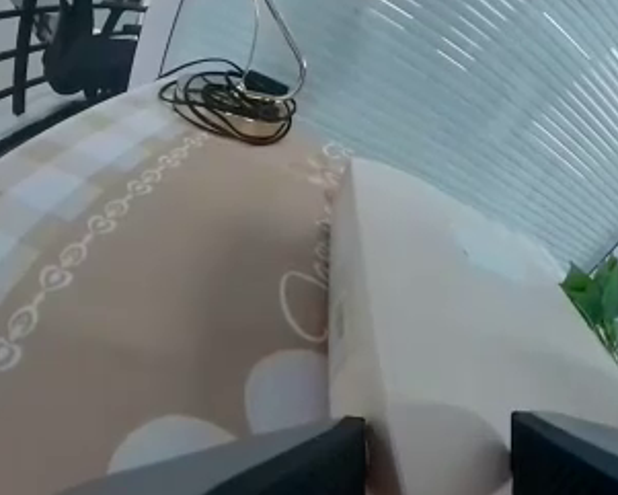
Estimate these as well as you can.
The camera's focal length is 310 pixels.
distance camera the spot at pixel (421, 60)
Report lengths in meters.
0.455 m
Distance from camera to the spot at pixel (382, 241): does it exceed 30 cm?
no
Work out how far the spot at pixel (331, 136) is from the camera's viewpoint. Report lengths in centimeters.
55.0 cm
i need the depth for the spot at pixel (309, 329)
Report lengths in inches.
7.9 in
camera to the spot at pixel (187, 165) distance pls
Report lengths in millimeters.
302 mm
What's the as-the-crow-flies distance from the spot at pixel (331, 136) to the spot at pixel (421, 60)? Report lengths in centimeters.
20.2 cm
